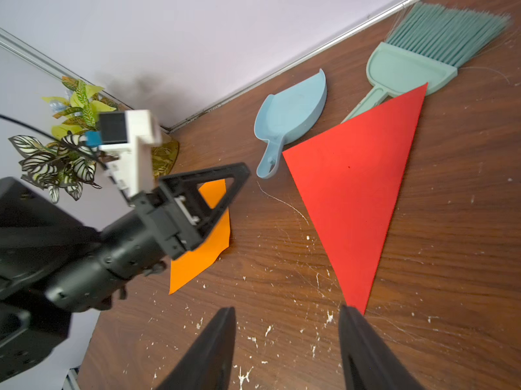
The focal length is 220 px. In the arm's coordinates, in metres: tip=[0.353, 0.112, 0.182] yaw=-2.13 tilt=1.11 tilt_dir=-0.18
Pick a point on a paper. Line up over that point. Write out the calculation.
Paper: pixel (194, 262)
Spot straight below the gripper: (382, 328)
Gap right in the picture: about -0.327 m
Gap up in the picture: about 0.104 m
Picture right, in the arm's axes = (cos(yaw), sin(yaw)) = (cos(-2.13), sin(-2.13)) = (-0.531, -0.848)
Picture up, in the arm's axes = (-sin(yaw), cos(yaw)) = (0.848, -0.531)
Move = gap right * picture right + gap up * picture up = -0.327 * (-0.531, -0.848) + 0.104 * (0.848, -0.531) = (0.262, 0.222) m
New position = tip + move = (0.353, 0.112) + (0.262, 0.222) = (0.615, 0.334) m
Length of the move = sqrt(0.262^2 + 0.222^2) = 0.343 m
Lined up to begin with (within 0.02 m)? 0.343 >= 0.02, so no
